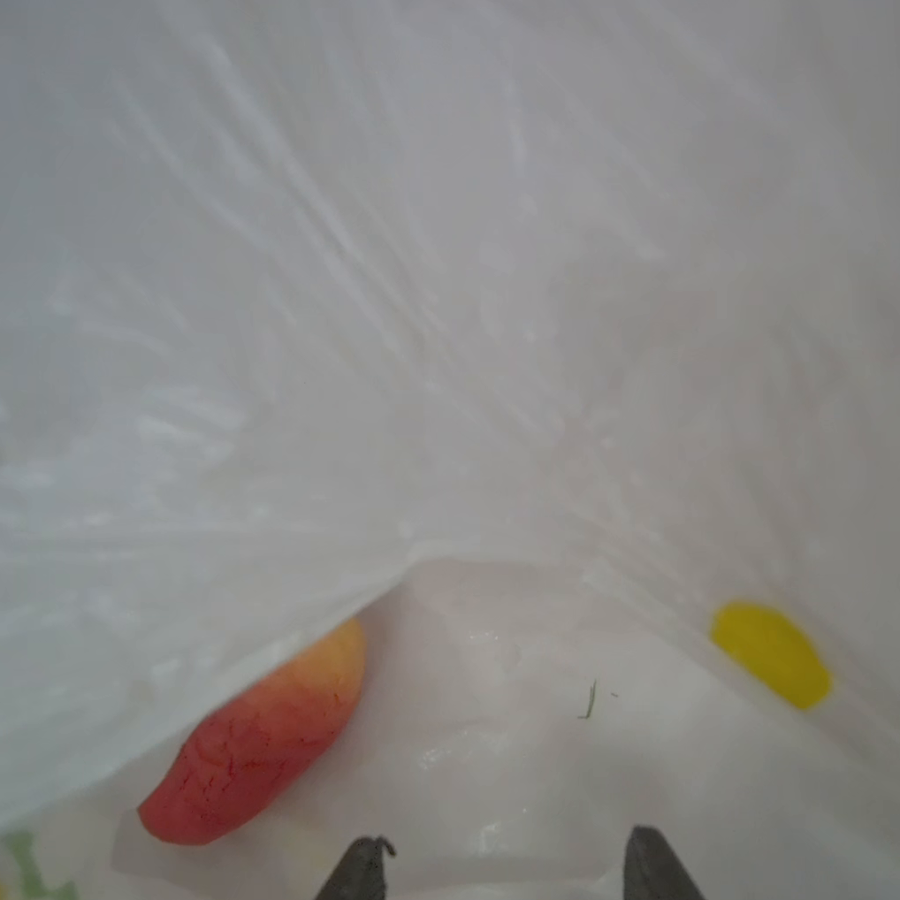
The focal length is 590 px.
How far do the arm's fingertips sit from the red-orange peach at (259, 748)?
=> 84mm
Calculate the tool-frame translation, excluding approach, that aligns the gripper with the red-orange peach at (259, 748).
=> 53mm left, 34mm down
